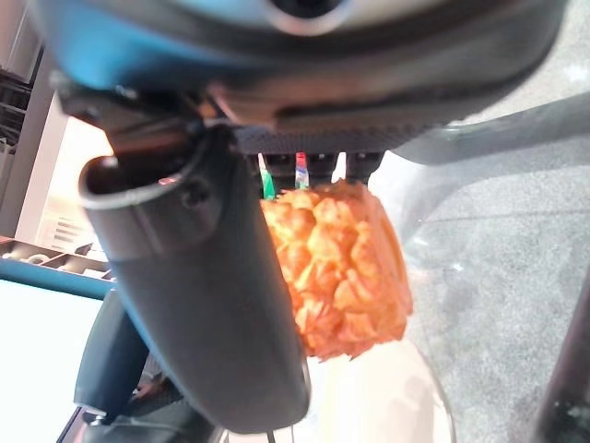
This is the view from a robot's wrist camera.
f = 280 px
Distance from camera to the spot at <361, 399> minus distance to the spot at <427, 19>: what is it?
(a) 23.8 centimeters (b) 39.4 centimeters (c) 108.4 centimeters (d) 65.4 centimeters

a

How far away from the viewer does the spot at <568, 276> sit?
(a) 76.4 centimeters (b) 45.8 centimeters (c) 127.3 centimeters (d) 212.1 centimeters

b

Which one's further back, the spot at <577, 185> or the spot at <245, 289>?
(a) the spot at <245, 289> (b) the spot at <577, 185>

b

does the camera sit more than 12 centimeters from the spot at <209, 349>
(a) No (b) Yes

a

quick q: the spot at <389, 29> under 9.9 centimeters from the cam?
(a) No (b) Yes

b

